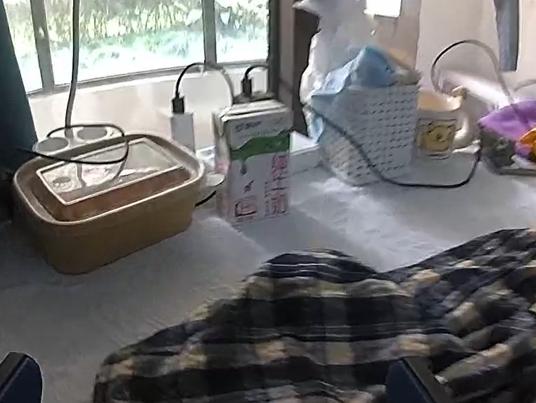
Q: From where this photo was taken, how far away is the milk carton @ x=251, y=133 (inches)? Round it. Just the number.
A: 14
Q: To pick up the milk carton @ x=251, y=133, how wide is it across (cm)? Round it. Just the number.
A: 7
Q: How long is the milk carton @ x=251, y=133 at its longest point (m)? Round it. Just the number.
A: 0.11
